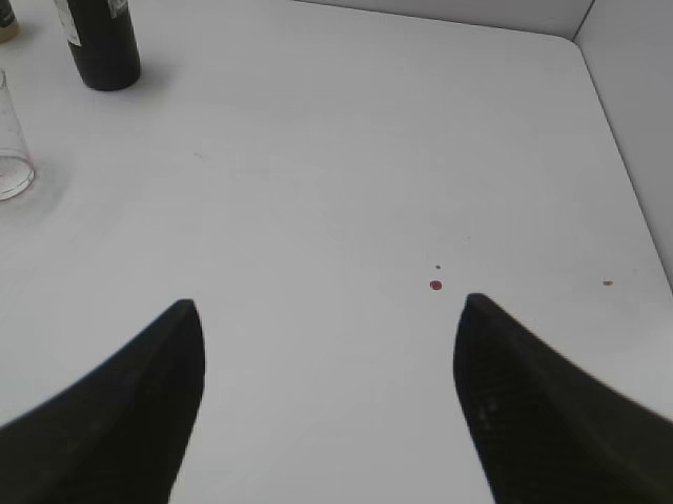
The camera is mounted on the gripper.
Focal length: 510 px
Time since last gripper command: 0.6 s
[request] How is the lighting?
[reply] Soft and fairly even
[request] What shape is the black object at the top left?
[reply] Roughly cylindrical
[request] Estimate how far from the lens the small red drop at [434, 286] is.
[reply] Approximately 399 mm.
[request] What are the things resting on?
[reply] They are on a plain, smooth, light grey surface.
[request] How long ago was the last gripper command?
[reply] The last gripper command was 0.6 s ago.
